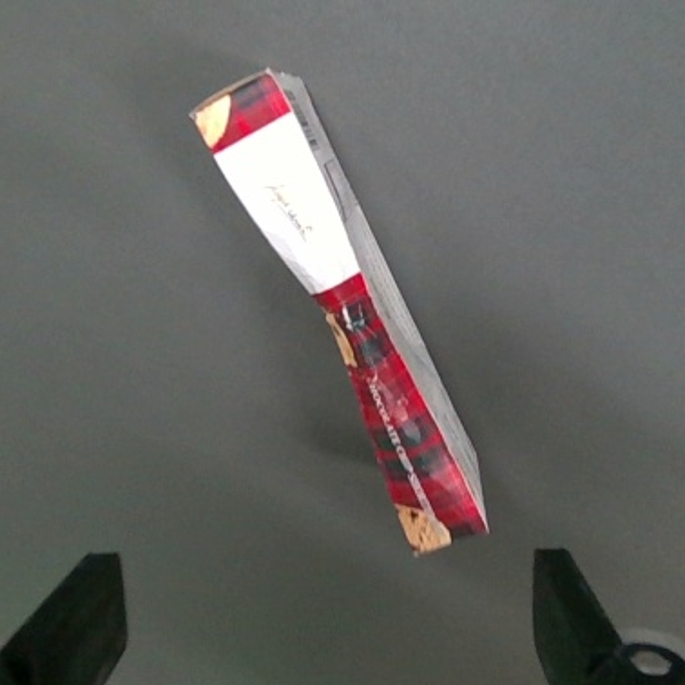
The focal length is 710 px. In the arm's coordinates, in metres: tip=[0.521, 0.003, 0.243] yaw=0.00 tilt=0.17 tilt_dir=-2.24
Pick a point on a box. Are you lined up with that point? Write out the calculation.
Box: pixel (343, 310)
Going straight down, the gripper lands at: (382, 341)
Gap right in the picture ≈ -0.016 m
Gap up in the picture ≈ 0.015 m
Picture right, in the arm's axes = (cos(yaw), sin(yaw)) = (cos(0.00), sin(0.00)) = (1.000, 0.000)
Picture up, in the arm's axes = (-sin(yaw), cos(yaw)) = (0.000, 1.000)
Move = gap right * picture right + gap up * picture up = -0.016 * (1.000, 0.000) + 0.015 * (0.000, 1.000) = (-0.016, 0.015) m
New position = tip + move = (0.521, 0.003) + (-0.016, 0.015) = (0.505, 0.018) m
Length of the move = sqrt((-0.016)^2 + 0.015^2) = 0.022 m
Lined up (within 0.02 m)? 0.022 >= 0.02, so no
